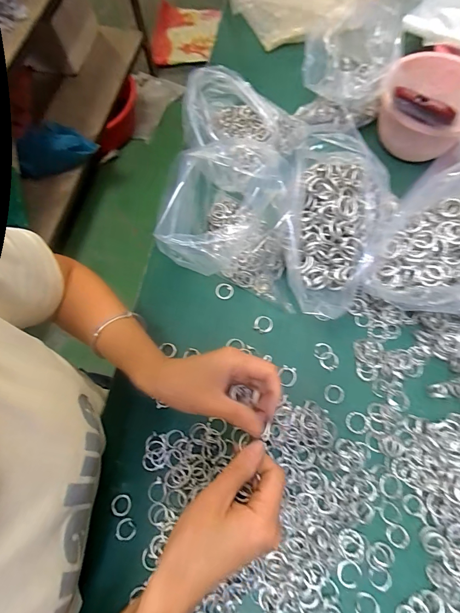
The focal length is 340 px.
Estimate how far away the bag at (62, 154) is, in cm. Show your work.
Edge pixels: (19, 165), (98, 146)
True span ≈ 27.9 cm
Span in pixels = √((98 − 19)² + (165 − 146)²) = 81 px
Depth = focal length × true span ÷ span in pixels = 340 × 27.9 ÷ 81 = 117.1 cm
